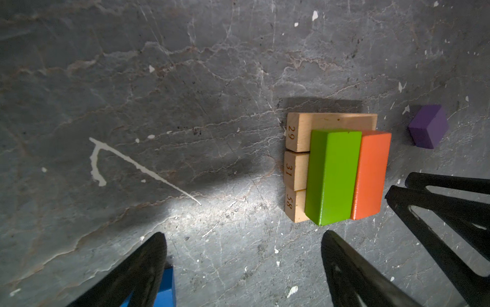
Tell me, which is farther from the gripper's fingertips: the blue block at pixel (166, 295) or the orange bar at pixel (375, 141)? The orange bar
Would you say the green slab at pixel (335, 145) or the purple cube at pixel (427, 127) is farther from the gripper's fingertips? The purple cube
